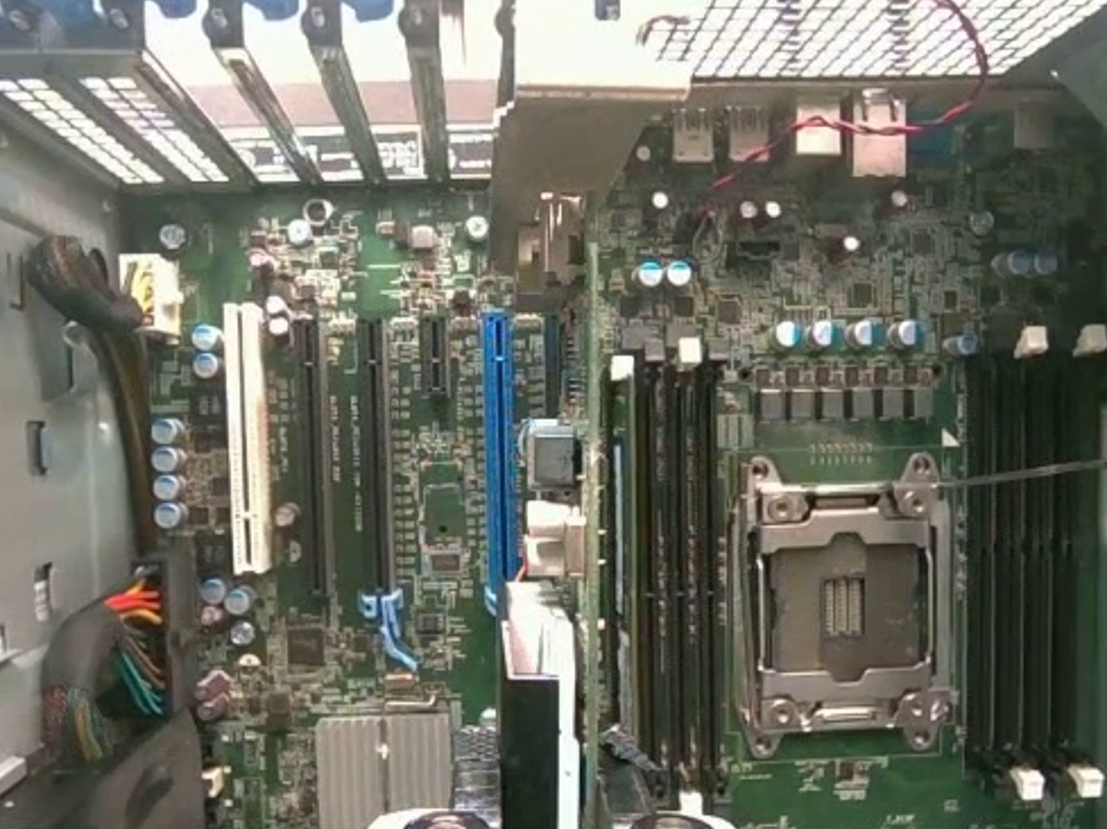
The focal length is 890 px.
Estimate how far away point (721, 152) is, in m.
0.286
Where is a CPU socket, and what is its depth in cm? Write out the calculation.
Location: (838, 567)
Endpoints: (839, 485), (846, 728)
Apparent span = √((846 - 839)² + (728 - 485)²) = 243 px
Real span ≈ 8.3 cm
Depth = focal length × real span / apparent span = 890 × 8.3 / 243 = 30.4 cm
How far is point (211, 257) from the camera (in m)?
0.292
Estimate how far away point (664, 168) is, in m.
0.290
